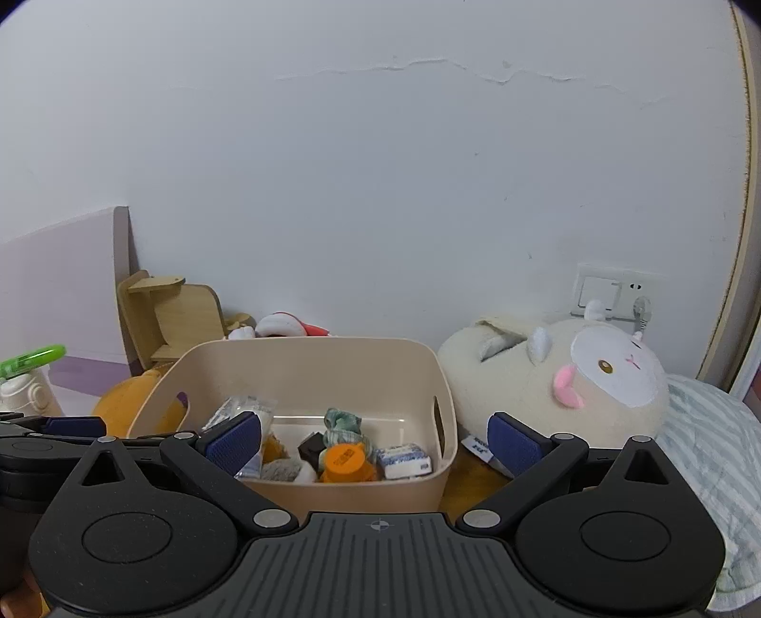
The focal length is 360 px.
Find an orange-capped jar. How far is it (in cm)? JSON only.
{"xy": [345, 459], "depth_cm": 29.3}
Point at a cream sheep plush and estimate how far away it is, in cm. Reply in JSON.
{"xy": [571, 376], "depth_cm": 28.1}
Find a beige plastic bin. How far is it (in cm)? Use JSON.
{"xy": [309, 362], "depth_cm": 41.6}
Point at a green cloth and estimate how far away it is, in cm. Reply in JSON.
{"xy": [340, 421], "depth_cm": 36.3}
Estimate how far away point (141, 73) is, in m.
0.38
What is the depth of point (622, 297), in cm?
49.5
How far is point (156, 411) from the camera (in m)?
0.31
